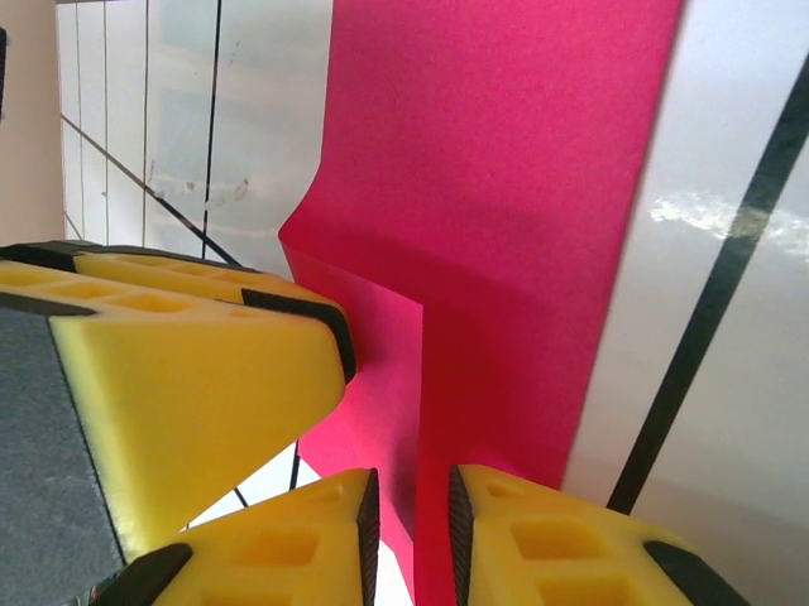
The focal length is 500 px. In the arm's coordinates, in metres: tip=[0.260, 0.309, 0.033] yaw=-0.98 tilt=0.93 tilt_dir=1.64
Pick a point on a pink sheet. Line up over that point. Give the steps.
Pink sheet: pixel (487, 129)
Spot straight below the gripper: (491, 463)
Gap right in the image ≈ 0.002 m
Gap up in the image ≈ 0.070 m
Image right, in the arm's axes = (cos(yaw), sin(yaw)) = (cos(-0.98), sin(-0.98)) = (0.557, -0.830)
Image up, in the arm's axes = (-sin(yaw), cos(yaw)) = (0.830, 0.557)
Move = gap right · image right + gap up · image up = 0.002 · (0.557, -0.830) + 0.070 · (0.830, 0.557) = (0.059, 0.037) m
New position = tip + move = (0.260, 0.309) + (0.059, 0.037) = (0.319, 0.346) m
Distance to move = √(0.059² + 0.037²) = 0.070 m
Lined up before the move (within 0.02 m)? 0.070 ≥ 0.02, so no
